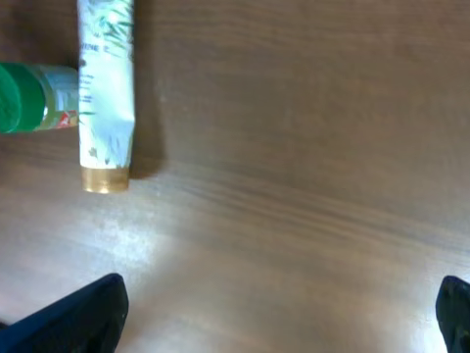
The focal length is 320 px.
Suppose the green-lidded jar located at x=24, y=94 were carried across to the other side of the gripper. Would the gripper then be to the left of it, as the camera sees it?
yes
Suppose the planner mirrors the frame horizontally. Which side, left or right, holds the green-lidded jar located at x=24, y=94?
right
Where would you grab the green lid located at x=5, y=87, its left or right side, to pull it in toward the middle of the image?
right
